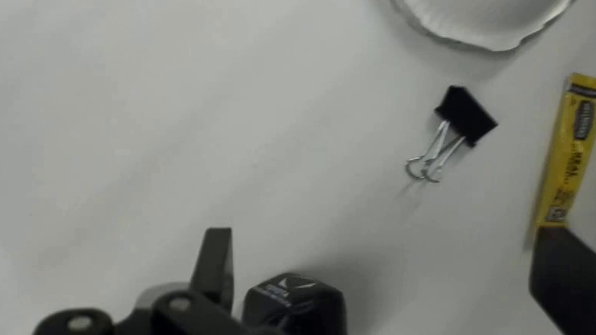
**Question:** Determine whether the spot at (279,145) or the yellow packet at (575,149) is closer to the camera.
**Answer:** spot at (279,145)

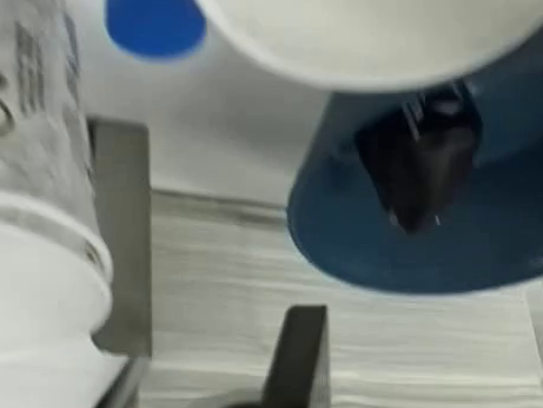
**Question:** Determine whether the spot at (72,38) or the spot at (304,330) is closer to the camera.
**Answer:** spot at (304,330)

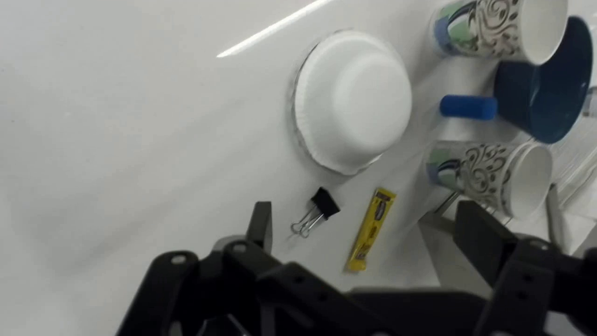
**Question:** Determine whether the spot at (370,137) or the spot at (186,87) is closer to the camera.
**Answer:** spot at (186,87)

